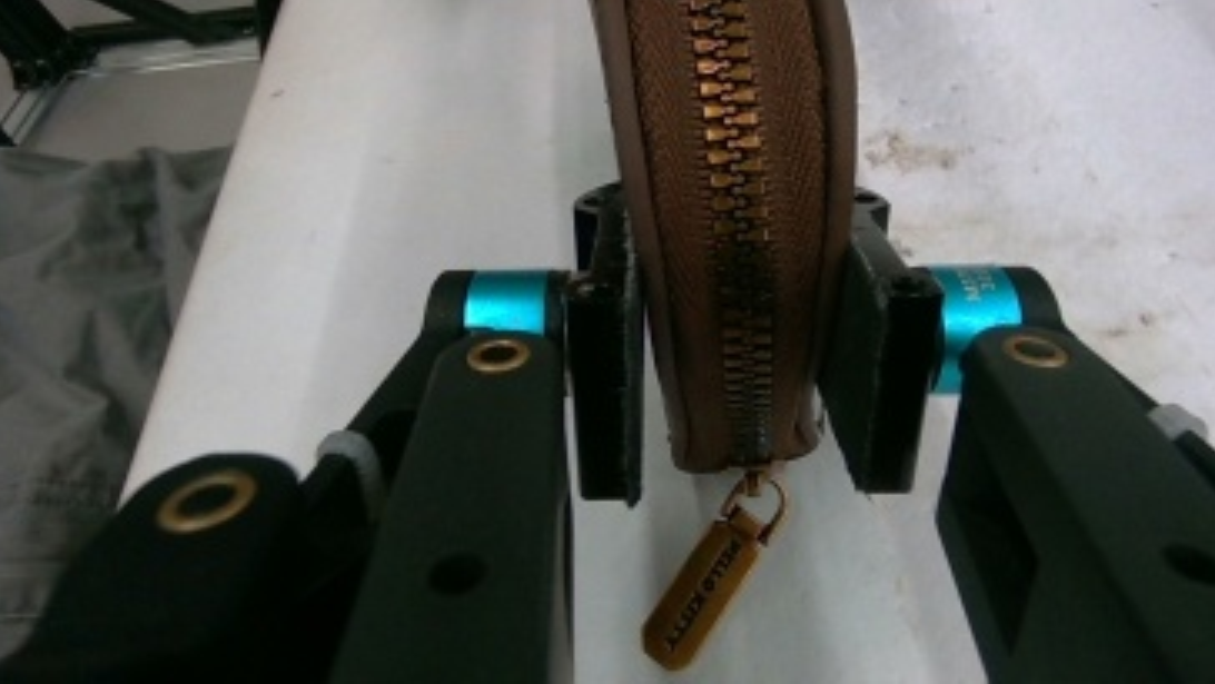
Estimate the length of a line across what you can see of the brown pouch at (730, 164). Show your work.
Actual size ≈ 2.9 cm
Edges: (622, 183), (852, 144)
Size in the image = √((852 − 622)² + (183 − 144)²) = 233 px
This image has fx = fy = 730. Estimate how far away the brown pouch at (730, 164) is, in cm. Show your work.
Depth = focal length × actual size / size in the image = 730 × 2.9 / 233 = 9.1 cm
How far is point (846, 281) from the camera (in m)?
0.095
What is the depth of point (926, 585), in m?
0.119
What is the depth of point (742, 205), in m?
0.090
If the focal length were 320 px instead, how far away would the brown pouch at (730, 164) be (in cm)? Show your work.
Depth = focal length × actual size / size in the image = 320 × 2.9 / 233 = 4.0 cm
